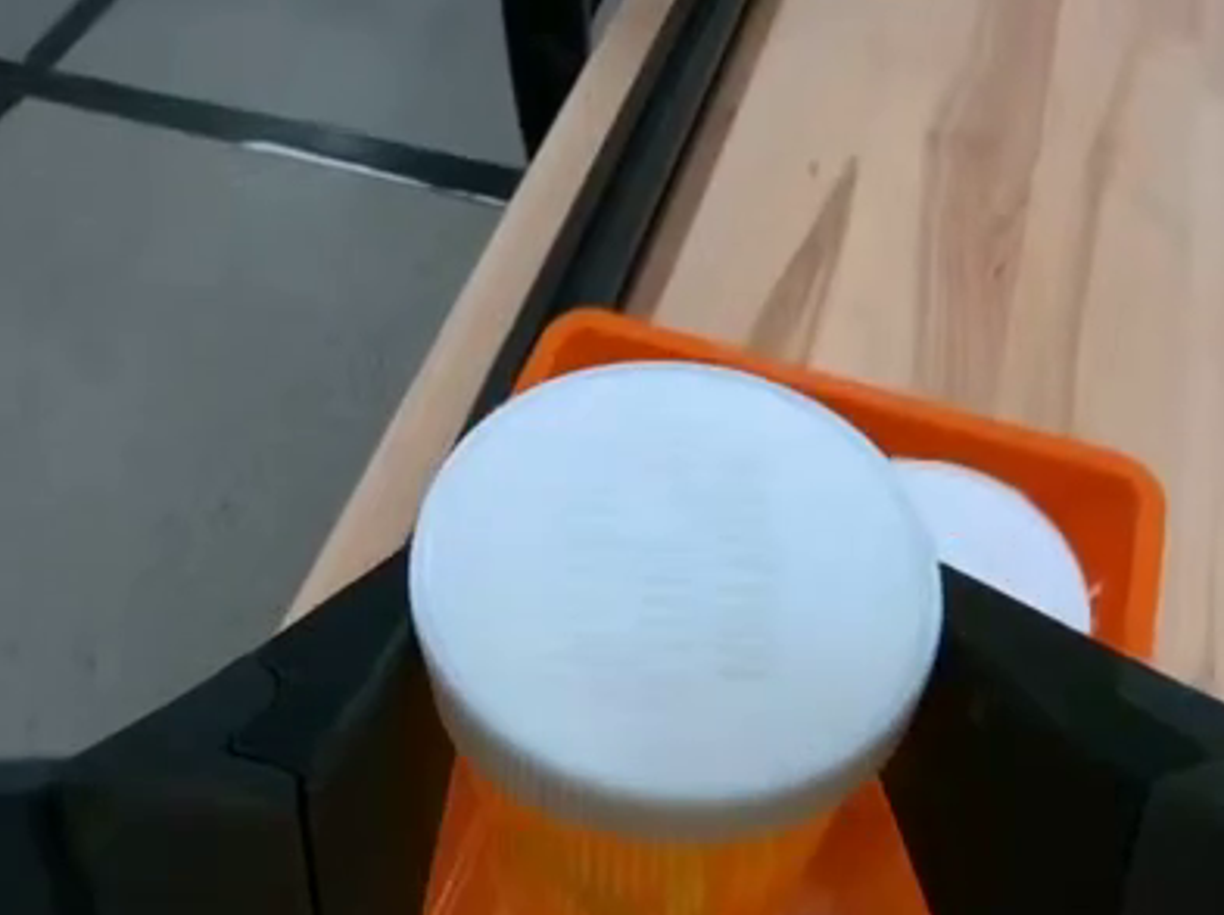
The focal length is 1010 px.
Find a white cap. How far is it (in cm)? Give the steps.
Location: (674, 577)
Edges: (412, 602), (939, 602)
Size in the image = 939 − 412 = 527 px
Real size ≈ 4.1 cm
Depth = focal length × real size / size in the image = 1010 × 4.1 / 527 = 7.9 cm
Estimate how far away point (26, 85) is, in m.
1.659
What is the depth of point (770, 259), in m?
0.276
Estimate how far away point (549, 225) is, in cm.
27.4
